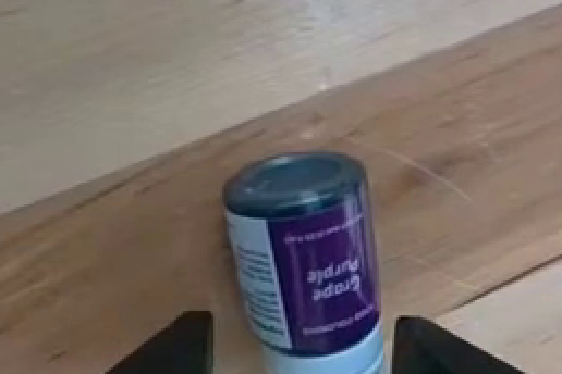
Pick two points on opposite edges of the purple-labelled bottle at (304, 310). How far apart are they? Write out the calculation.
Physical size ≈ 1.8 cm
Opposite edges: (248, 317), (380, 301)
Size in pixels = √((380 - 248)² + (317 - 301)²) = 133 px
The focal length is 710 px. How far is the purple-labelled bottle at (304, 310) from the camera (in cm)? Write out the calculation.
Distance from the camera = focal length · physical size / size in pixels = 710 · 1.8 / 133 = 9.6 cm
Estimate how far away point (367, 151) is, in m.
0.10
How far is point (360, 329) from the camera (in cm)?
9.7
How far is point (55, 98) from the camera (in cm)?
8.9
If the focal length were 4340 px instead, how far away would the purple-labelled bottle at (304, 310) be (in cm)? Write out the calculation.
Distance from the camera = focal length · physical size / size in pixels = 4340 · 1.8 / 133 = 58.7 cm
